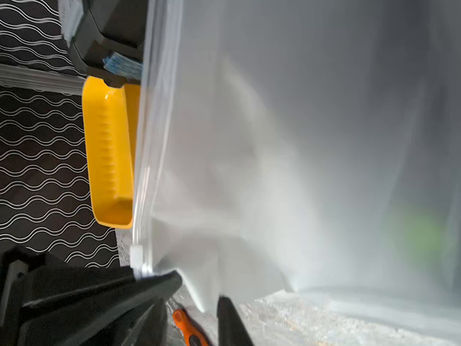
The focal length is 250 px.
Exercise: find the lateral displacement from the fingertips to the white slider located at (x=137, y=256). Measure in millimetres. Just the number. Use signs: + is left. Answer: +32
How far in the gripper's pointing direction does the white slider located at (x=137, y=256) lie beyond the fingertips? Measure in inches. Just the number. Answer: 1.5
